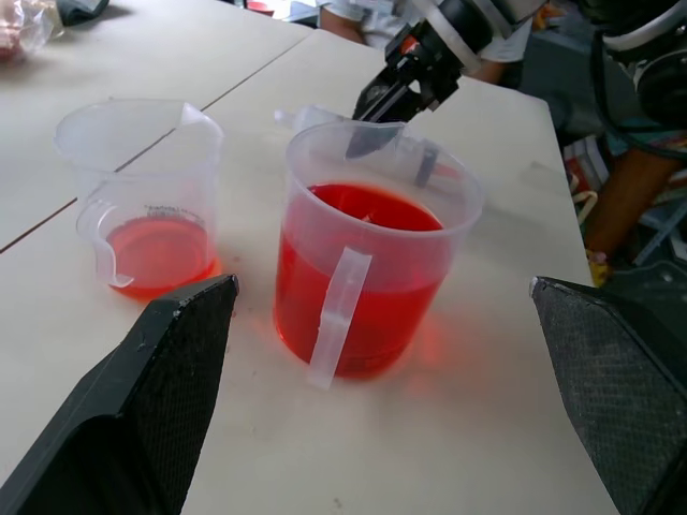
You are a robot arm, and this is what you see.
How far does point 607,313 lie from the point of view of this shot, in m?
0.075 m.
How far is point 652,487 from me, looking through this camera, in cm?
6.1 cm.
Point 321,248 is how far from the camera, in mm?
174 mm.
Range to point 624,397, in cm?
6.6 cm.
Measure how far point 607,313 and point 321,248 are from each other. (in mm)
114 mm.
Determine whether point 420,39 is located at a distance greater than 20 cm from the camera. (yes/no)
Yes.
